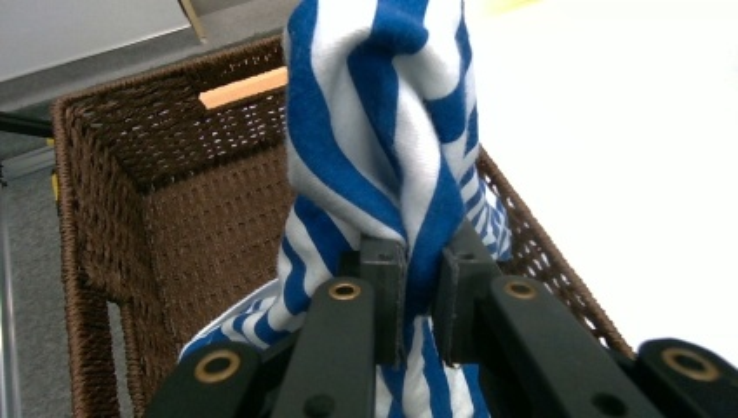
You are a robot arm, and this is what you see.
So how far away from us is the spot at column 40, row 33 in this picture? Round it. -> About 1.12 m from the camera.
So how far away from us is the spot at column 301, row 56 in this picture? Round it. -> About 0.08 m from the camera.
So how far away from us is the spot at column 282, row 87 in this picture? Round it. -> About 0.35 m from the camera.
